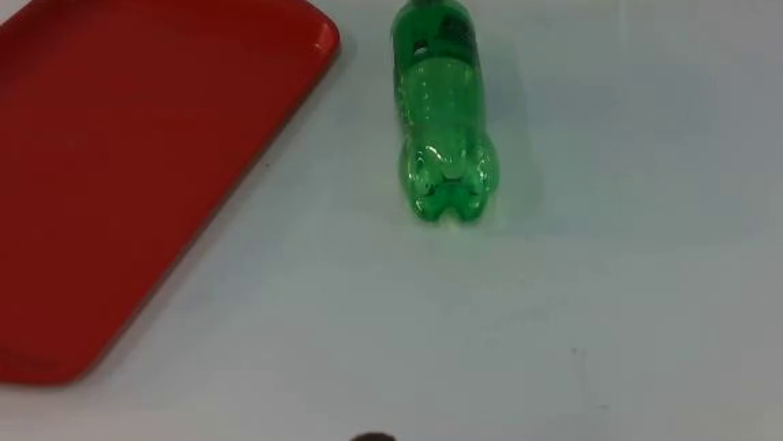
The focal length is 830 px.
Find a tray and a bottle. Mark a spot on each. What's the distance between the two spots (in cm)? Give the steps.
Tray: pixel (153, 74), depth ≈ 62.1 cm
Bottle: pixel (450, 171), depth ≈ 47.8 cm
Offset across the image ≈ 23.4 cm
Depth offset = 62.1 - 47.8 = 14.3 cm
Distance = √(offset across the image² + depth offset²) = √(23.4² + 14.3²) = 27.4 cm
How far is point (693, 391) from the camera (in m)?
0.430
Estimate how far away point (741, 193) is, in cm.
51.9
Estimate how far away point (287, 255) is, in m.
0.502
